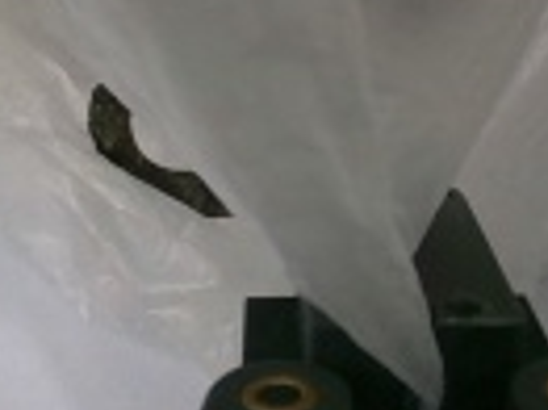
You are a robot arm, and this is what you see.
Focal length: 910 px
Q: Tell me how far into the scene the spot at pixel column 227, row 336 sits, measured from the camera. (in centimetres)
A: approximately 10.7 centimeters
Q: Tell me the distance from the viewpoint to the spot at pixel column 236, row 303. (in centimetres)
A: approximately 10.7 centimeters
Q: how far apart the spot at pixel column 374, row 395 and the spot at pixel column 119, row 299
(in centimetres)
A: approximately 4.9 centimeters
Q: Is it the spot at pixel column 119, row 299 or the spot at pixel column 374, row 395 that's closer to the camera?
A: the spot at pixel column 374, row 395
